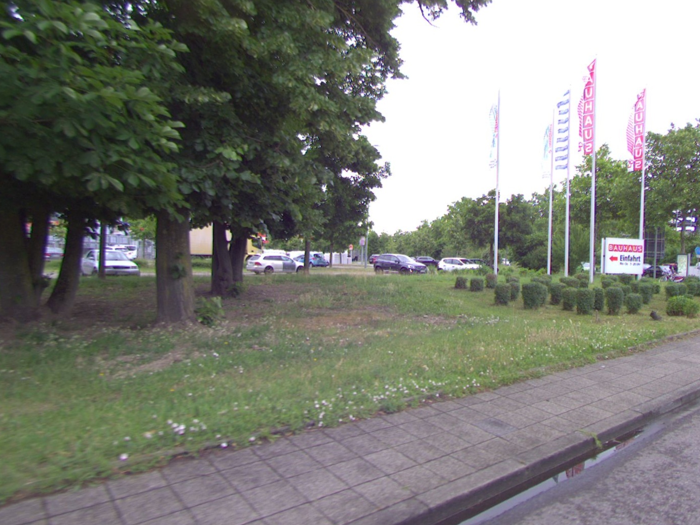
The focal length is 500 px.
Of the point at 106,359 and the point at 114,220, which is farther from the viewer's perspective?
the point at 114,220

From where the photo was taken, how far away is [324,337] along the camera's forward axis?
848 centimetres

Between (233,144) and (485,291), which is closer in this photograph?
(233,144)

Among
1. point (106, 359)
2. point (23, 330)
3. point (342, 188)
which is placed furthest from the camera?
point (342, 188)

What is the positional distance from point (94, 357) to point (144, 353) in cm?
66

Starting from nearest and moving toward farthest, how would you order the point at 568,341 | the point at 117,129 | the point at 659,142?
the point at 117,129 < the point at 568,341 < the point at 659,142

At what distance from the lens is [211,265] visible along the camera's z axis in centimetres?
1603

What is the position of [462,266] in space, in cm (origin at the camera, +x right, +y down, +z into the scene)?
(875, 32, 3838)

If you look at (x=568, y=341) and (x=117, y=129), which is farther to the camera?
(x=568, y=341)

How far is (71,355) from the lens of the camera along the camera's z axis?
22.5ft

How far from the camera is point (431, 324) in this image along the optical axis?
10.4m

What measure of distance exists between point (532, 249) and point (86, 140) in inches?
2008

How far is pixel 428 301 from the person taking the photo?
14555 millimetres

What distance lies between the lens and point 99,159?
5.88 meters

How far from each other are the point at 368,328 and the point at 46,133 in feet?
19.0

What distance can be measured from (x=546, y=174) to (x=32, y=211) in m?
32.4

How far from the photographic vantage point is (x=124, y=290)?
54.5 ft

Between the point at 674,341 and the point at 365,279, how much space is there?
1427cm

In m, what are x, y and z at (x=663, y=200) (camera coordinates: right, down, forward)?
(25.24, -4.79, 38.65)

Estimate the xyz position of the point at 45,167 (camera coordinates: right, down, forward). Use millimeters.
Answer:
(-3369, -1010, 5899)

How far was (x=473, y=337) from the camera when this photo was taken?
26.7ft

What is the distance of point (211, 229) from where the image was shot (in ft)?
52.2

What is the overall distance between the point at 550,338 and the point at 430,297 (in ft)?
25.9
